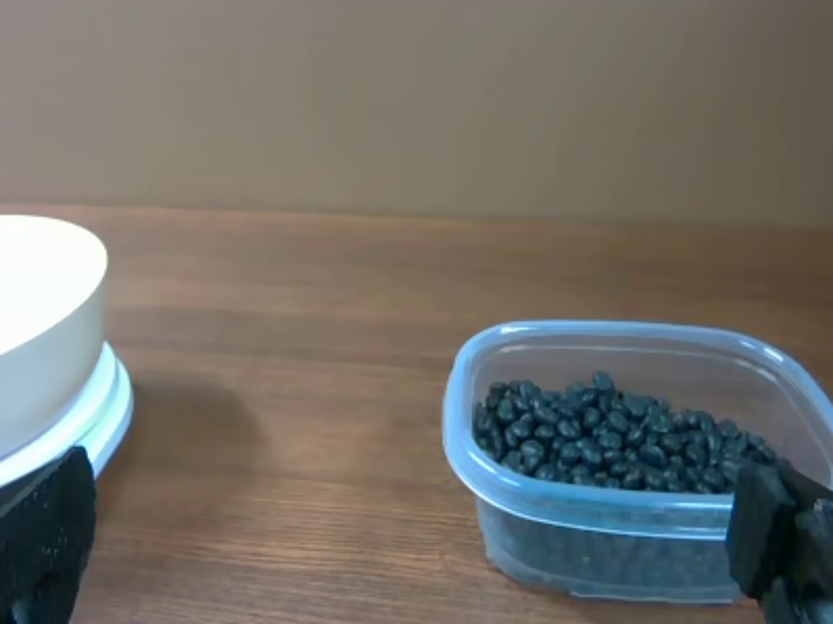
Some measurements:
[request] If the gripper were moved 400 mm forward, would its fingertips pass beyond the beads at column 619, row 437?
[reply] Yes.
[request] Seen in this image, does the beads at column 619, row 437 lie left or right of the gripper?
[reply] Right.
